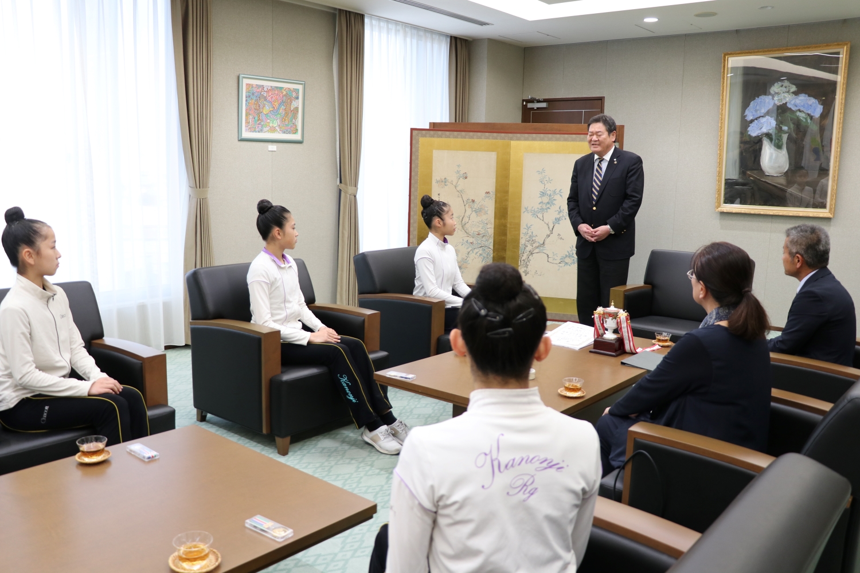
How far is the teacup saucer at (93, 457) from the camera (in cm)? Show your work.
Endpoints: (75, 459), (111, 454)
Real span ≈ 11.0 cm
Span in the image = √((111 - 75)² + (459 - 454)²) = 36 px
Focal length ≈ 670 px
Distance from the camera = focal length × real span / span in the image = 670 × 11.0 / 36 = 204.7 cm
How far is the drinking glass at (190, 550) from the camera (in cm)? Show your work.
Endpoints: (172, 540), (212, 540)
Real span ≈ 8.9 cm
Span in the image = 212 - 172 = 40 px
Distance from the camera = focal length × real span / span in the image = 670 × 8.9 / 40 = 149.1 cm
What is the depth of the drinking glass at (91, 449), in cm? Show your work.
Endpoints: (75, 441), (106, 441)
Real span ≈ 9.7 cm
Span in the image = 106 - 75 = 31 px
Distance from the camera = focal length × real span / span in the image = 670 × 9.7 / 31 = 209.6 cm
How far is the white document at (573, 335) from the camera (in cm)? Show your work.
Endpoints: (548, 332), (593, 343)
Real span ≈ 25.3 cm
Span in the image = √((593 - 548)² + (343 - 332)²) = 46 px
Distance from the camera = focal length × real span / span in the image = 670 × 25.3 / 46 = 368.5 cm
